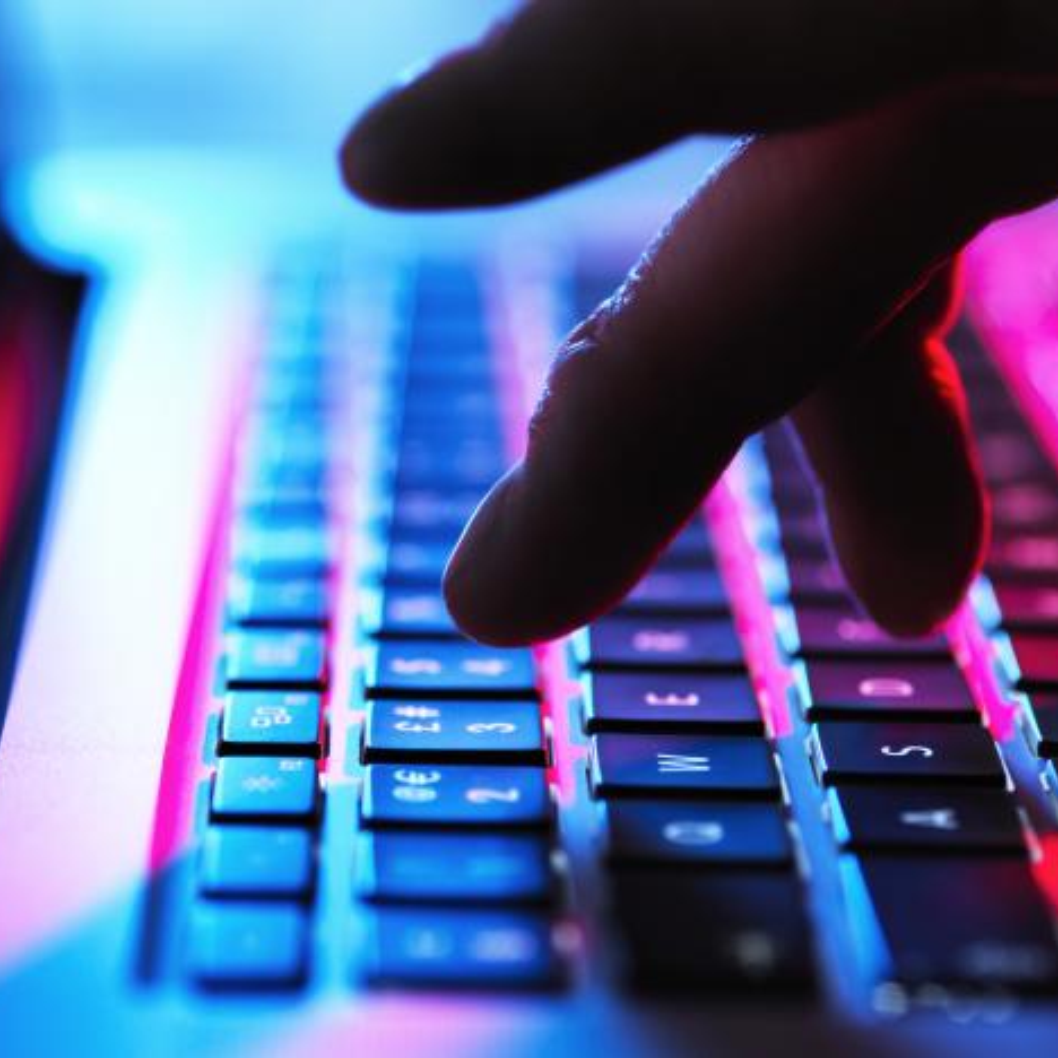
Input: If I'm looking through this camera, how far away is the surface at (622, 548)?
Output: 19.3 cm
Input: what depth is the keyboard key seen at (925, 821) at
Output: 19.6 cm
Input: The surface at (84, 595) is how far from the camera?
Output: 23.5 cm
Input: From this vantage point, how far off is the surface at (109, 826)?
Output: 20.0 cm
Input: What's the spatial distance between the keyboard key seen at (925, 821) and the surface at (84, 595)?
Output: 8.1 cm
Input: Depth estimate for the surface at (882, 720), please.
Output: 20.9 cm
